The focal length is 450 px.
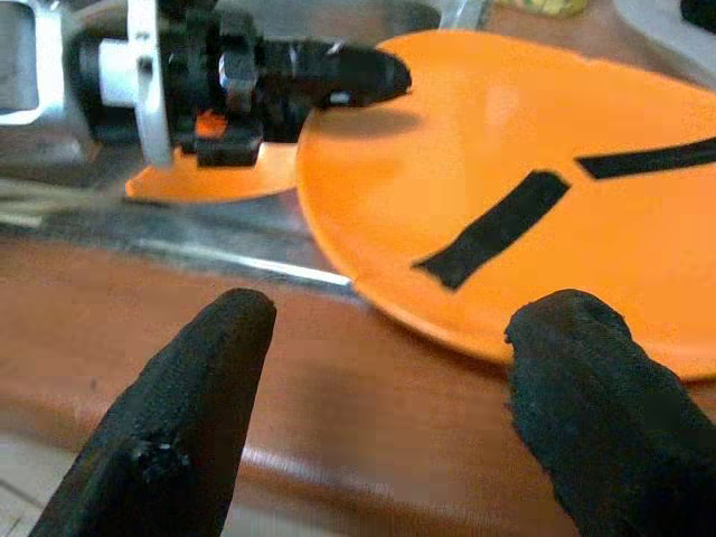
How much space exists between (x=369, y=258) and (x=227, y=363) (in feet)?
0.28

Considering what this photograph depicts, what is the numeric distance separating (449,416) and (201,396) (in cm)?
8.0

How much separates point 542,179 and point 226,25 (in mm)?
145

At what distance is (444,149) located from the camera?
21.0 cm

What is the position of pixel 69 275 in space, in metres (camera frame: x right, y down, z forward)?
(-0.108, 0.004, 0.168)

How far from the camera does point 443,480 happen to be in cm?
11.4

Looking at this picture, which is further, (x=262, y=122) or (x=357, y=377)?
(x=262, y=122)

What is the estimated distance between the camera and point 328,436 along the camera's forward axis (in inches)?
4.82

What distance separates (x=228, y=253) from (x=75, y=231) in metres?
0.07

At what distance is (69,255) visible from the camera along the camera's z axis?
0.18 metres

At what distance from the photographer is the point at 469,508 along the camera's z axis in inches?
4.27

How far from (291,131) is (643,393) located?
17.2 centimetres

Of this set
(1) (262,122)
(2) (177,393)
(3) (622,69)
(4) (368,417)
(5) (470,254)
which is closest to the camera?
(2) (177,393)

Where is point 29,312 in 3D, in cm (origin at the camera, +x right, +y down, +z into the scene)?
(-11.5, 1.7, 15.7)

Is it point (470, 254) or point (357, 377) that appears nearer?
point (357, 377)

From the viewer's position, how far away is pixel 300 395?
0.13m

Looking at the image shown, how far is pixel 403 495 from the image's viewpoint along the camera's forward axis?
0.11 m

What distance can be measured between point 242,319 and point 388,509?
0.06 metres

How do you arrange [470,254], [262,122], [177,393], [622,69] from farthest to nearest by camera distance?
[622,69], [262,122], [470,254], [177,393]

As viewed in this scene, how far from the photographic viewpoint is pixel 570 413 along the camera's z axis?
0.07 metres

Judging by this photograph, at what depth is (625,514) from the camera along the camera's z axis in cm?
6.1

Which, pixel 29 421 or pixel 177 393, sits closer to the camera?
pixel 177 393

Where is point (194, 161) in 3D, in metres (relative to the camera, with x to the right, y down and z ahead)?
(-0.080, -0.051, 0.219)
